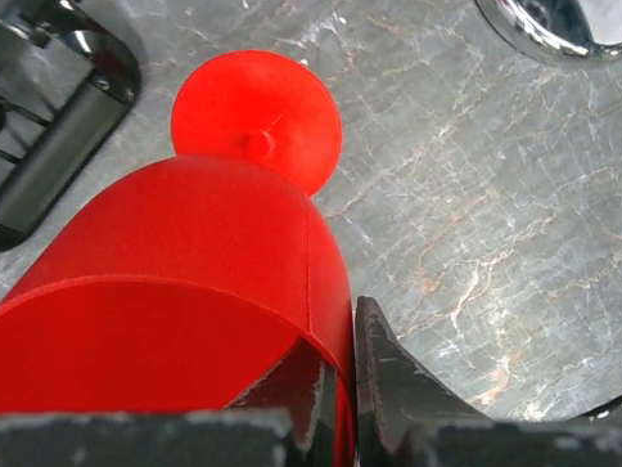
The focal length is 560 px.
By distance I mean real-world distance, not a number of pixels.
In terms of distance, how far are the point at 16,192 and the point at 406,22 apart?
0.227 m

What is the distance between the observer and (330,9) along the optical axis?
307mm

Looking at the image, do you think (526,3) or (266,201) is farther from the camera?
(526,3)

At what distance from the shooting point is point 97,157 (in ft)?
1.034

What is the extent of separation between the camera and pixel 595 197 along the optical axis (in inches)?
13.29

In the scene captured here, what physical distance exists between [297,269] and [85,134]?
8.73 inches

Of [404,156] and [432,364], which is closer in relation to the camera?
[404,156]

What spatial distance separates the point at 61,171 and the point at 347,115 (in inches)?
6.13

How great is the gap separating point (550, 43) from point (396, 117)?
9.6cm

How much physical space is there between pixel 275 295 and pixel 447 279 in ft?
0.853

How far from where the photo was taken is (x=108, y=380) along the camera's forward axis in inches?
5.66

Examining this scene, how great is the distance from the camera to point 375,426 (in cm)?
6.6

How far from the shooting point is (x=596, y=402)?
1.203ft

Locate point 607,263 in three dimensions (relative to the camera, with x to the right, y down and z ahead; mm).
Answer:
(194, 19, 347)

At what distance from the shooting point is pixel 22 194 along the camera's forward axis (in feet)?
0.974

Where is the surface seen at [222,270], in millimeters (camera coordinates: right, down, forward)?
(-15, 7, 100)

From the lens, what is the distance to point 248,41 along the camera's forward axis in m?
0.308

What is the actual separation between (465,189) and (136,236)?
26.0 centimetres

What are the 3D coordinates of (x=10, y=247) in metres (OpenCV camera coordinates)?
(-0.159, 0.008, 0.310)

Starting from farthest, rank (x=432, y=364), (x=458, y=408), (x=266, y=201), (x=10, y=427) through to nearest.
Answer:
(x=432, y=364), (x=266, y=201), (x=458, y=408), (x=10, y=427)

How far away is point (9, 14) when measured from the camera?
0.254 m

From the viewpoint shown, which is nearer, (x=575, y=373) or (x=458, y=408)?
(x=458, y=408)

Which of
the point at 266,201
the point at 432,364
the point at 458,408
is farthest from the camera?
the point at 432,364
